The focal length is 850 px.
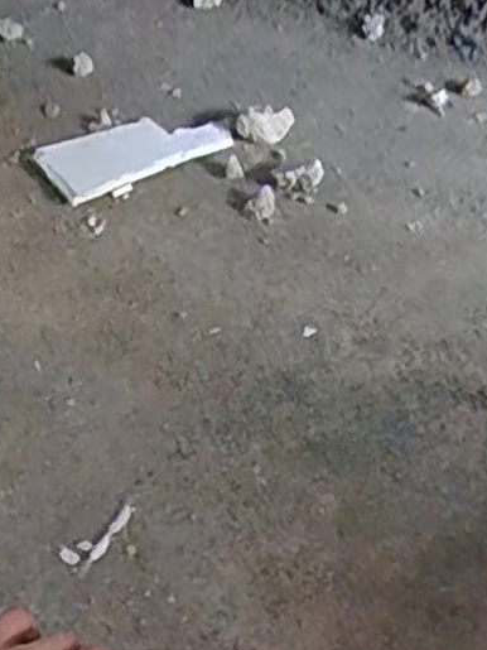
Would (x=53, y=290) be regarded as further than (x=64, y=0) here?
No

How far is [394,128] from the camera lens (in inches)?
43.47

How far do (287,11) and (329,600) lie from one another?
2.998 feet

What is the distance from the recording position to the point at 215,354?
0.811 m

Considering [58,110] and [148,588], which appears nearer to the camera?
[148,588]

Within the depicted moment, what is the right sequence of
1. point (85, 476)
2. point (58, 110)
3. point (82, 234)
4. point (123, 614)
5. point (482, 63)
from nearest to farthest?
point (123, 614), point (85, 476), point (82, 234), point (58, 110), point (482, 63)

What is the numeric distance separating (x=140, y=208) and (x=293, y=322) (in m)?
0.230

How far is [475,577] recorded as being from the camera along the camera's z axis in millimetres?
669

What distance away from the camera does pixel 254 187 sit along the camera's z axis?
0.979 m

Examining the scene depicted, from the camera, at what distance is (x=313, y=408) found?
777 mm

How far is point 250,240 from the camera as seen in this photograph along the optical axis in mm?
928

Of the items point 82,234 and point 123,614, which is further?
point 82,234

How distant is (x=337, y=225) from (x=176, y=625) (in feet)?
1.647

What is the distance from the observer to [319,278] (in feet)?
2.960

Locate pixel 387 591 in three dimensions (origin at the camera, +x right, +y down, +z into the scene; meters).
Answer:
(0.112, 0.207, 0.653)

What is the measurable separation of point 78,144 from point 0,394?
0.381 meters

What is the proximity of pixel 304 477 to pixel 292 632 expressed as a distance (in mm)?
142

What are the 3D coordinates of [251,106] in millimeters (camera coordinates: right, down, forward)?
(8, -261, 1057)

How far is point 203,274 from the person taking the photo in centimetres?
89.3

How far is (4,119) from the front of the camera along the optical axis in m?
1.050

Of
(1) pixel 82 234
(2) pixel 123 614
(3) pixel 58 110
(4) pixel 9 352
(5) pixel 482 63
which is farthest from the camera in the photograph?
(5) pixel 482 63

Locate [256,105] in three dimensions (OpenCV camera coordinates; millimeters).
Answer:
(14, -265, 1069)

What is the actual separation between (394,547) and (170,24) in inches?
34.01
